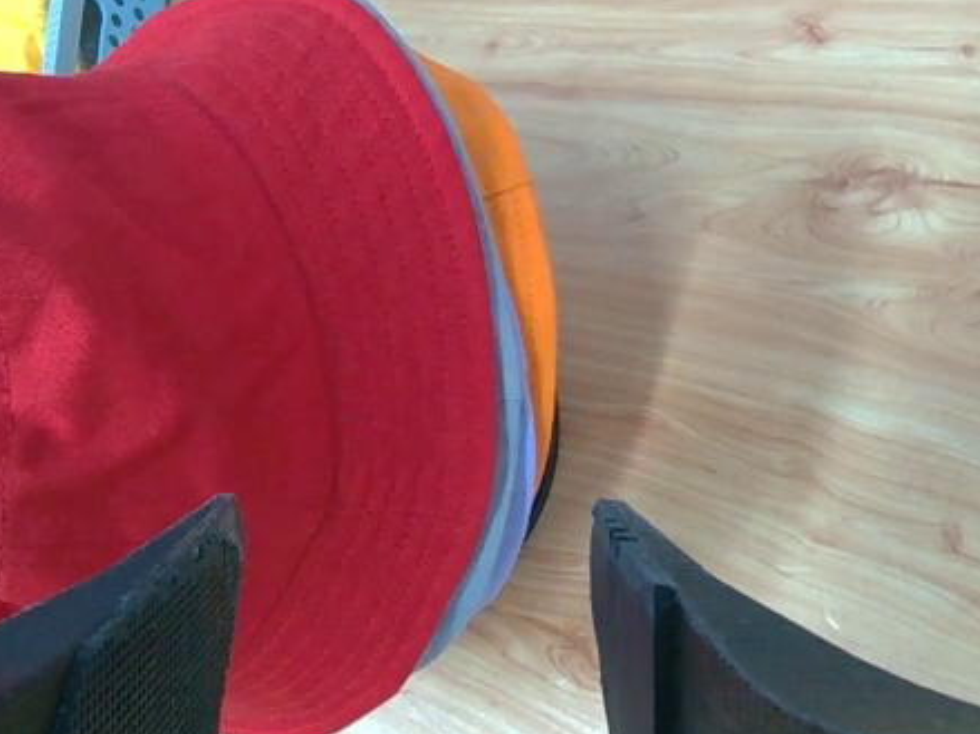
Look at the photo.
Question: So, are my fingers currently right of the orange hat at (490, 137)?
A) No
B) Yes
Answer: A

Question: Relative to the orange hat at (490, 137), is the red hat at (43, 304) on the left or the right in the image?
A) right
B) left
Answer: B

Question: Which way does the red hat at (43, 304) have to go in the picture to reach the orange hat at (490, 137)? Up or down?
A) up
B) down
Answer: A

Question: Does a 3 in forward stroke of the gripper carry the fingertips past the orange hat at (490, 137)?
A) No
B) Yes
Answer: A

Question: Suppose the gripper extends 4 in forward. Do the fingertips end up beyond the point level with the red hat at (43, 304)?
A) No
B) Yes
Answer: B

